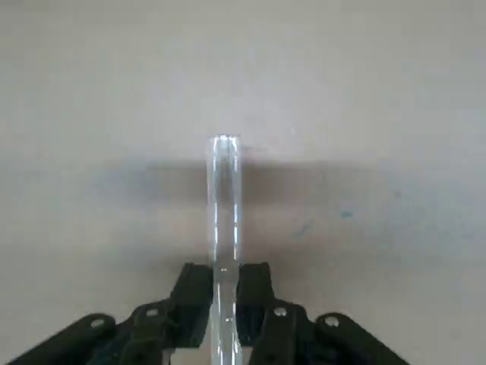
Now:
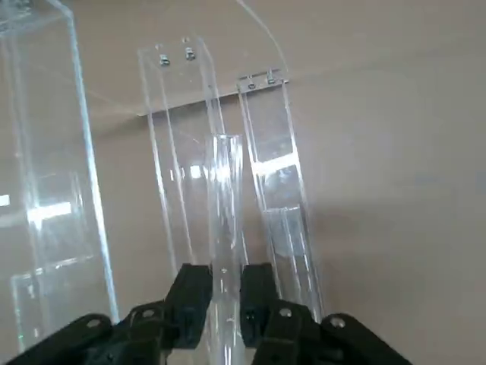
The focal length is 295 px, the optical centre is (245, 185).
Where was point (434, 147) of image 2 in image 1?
[41, 129]
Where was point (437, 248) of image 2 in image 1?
[21, 257]
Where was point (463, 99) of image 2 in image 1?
[87, 76]
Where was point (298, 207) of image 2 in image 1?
out of view
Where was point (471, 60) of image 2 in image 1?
[107, 24]
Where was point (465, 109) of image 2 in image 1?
[87, 90]
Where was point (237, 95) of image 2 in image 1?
out of view
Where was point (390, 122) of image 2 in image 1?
out of view
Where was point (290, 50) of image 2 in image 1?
out of view
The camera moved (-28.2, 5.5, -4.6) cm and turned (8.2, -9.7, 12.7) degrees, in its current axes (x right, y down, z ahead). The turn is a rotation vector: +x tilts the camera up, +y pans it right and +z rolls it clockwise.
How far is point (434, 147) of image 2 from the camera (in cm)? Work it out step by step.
In image 1: (41, 129)
Lens distortion: small
Without the rotation = (41, 129) rotated by (-8.2, 9.7, -12.7) degrees = (106, 211)
Shift in x = 106 - 434 = -328 px
Pixels from centre = 106 - 245 = -139 px
Depth = (focal length * move right - pixels from centre * move ahead) / shift = (295 * (-28.2) - (-139) * (-4.6)) / (-328) = (-8319 - 639.4) / (-328) = -8958.4 / (-328) = 27.3 cm
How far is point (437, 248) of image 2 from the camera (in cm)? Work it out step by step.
In image 1: (21, 257)
Lens distortion: small
Without the rotation = (21, 257) rotated by (-8.2, 9.7, -12.7) degrees = (105, 334)
Shift in x = 105 - 437 = -332 px
Pixels from centre = 105 - 245 = -140 px
Depth = (focal length * move right - pixels from centre * move ahead) / shift = (295 * (-28.2) - (-140) * (-4.6)) / (-332) = (-8319 - 644) / (-332) = -8963 / (-332) = 27.0 cm
